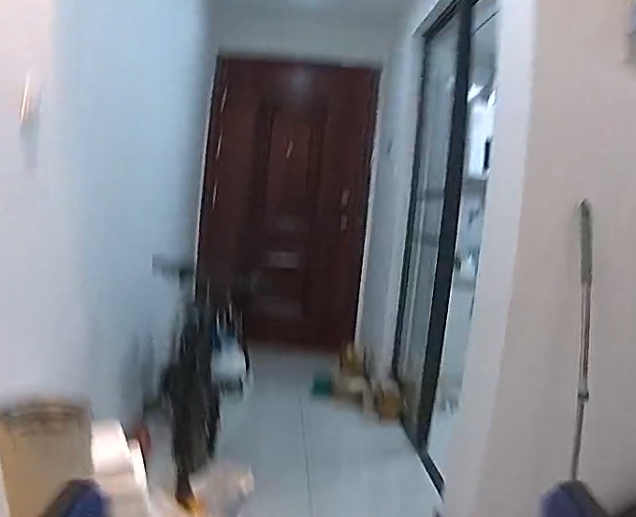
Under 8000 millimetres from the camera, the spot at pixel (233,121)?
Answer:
Yes
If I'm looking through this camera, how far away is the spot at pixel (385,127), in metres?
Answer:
Approx. 3.881 metres
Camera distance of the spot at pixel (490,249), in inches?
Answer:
Approx. 66.7 inches
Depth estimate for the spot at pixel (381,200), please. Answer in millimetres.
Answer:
Approx. 3889 millimetres
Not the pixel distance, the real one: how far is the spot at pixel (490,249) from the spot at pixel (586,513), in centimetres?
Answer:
Approx. 167.5 centimetres
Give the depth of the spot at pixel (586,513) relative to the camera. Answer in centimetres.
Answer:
Approx. 9.0 centimetres
